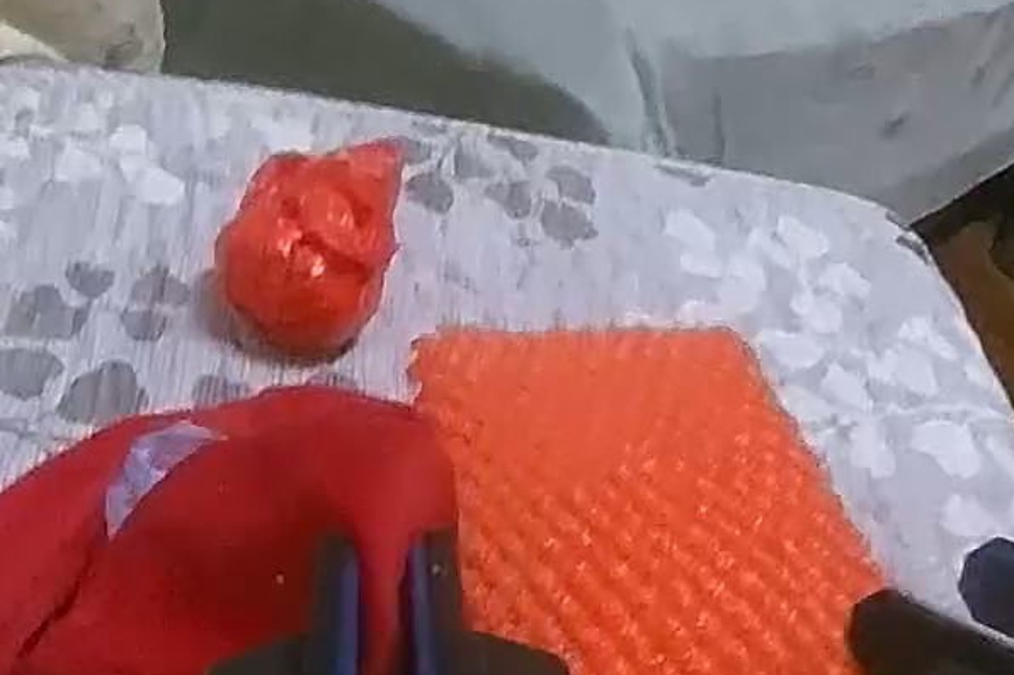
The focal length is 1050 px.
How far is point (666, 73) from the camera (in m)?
0.71
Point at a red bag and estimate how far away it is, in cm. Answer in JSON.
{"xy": [310, 243], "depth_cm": 31.1}
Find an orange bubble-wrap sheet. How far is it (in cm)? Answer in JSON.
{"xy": [650, 527], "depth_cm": 19.9}
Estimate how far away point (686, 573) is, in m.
0.19
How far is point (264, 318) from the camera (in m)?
0.31
